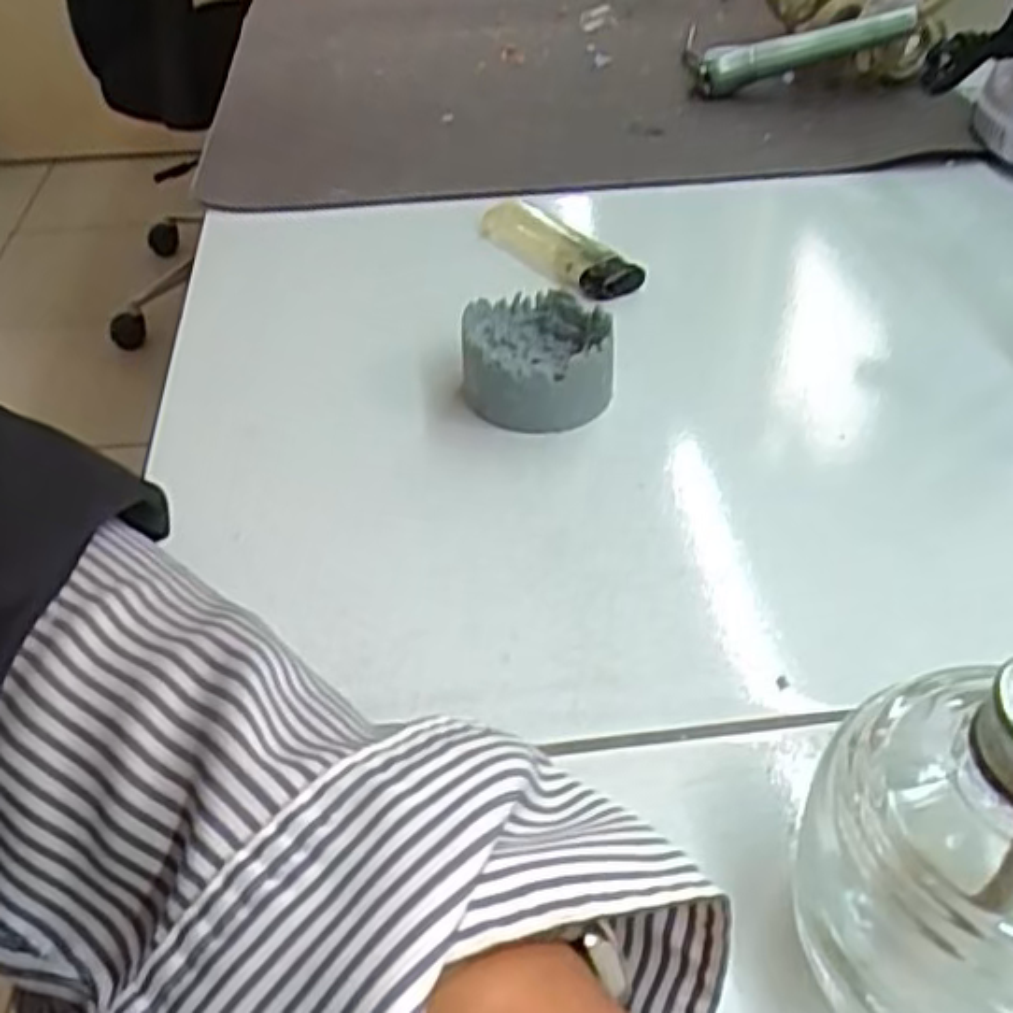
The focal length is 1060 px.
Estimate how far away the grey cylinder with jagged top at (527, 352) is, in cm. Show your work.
Endpoints: (461, 361), (614, 361)
Real size ≈ 5.1 cm
Size in pixels = 614 - 461 = 153 px
Depth = focal length × real size / size in pixels = 1060 × 5.1 / 153 = 35.3 cm
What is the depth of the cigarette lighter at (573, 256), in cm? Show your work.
Endpoints: (487, 209), (631, 294)
Real size ≈ 6.8 cm
Size in pixels = √((631 - 487)² + (294 - 209)²) = 167 px
Depth = focal length × real size / size in pixels = 1060 × 6.8 / 167 = 43.2 cm
